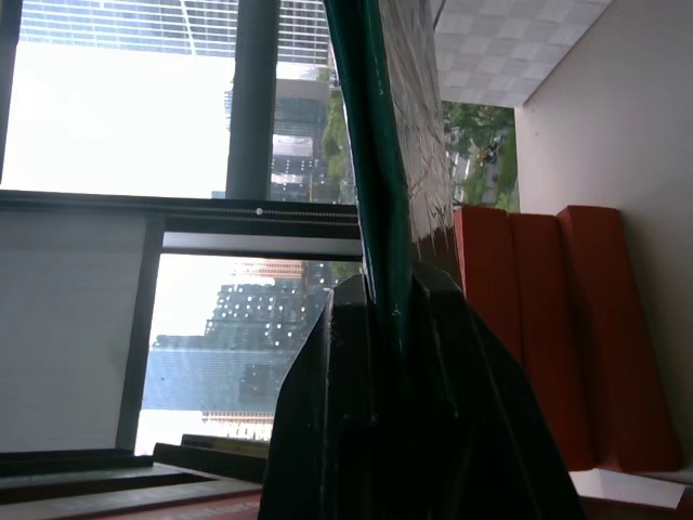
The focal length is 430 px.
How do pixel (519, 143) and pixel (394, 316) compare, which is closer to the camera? pixel (394, 316)
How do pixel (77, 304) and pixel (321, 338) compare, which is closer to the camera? pixel (321, 338)
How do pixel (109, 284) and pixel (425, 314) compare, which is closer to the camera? pixel (425, 314)
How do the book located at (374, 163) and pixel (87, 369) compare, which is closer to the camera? book located at (374, 163)
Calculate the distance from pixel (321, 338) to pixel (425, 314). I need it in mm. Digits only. 17
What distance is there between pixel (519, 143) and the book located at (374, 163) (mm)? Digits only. 738
